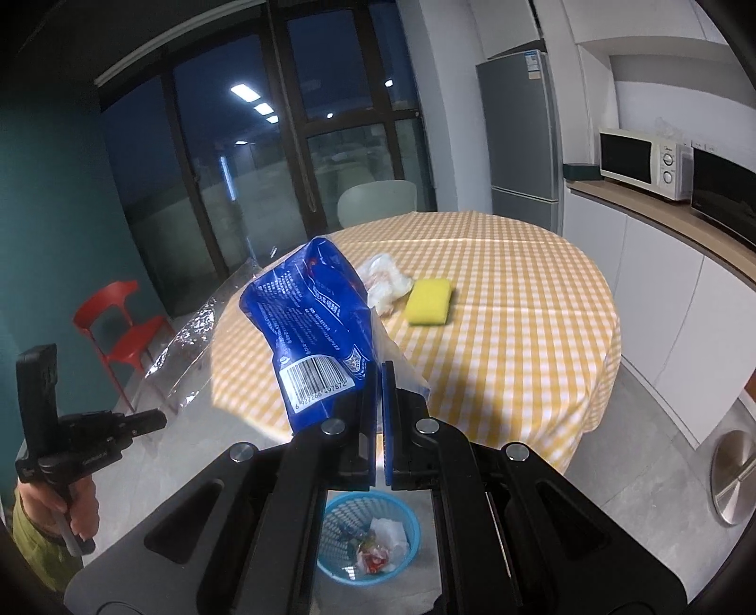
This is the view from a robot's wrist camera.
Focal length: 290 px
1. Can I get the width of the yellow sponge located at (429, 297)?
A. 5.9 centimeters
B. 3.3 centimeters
A
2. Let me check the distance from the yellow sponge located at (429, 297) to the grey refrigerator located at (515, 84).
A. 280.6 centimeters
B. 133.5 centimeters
B
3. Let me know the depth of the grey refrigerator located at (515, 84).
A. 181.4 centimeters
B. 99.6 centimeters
B
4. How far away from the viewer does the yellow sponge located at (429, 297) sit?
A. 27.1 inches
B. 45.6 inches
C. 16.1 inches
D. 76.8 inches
C
